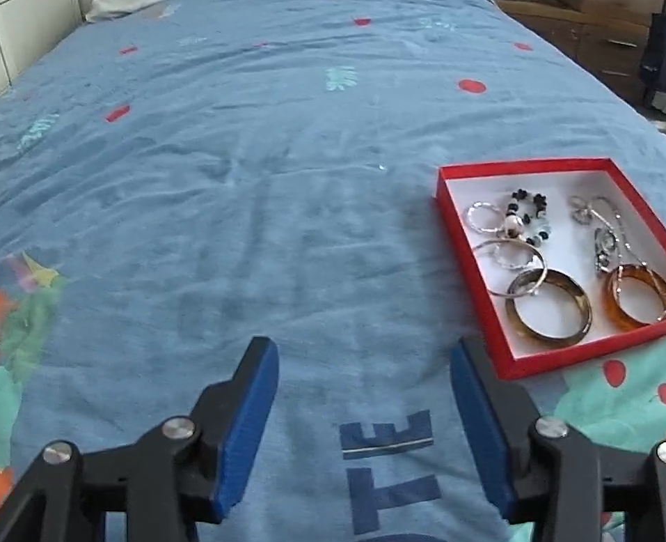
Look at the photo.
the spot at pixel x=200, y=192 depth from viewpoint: 431 mm.
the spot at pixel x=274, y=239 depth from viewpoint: 379 mm.
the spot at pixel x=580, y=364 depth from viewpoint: 272 mm.
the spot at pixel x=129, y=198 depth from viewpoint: 431 mm.
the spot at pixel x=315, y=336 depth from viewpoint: 313 mm.
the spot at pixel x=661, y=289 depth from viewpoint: 301 mm.
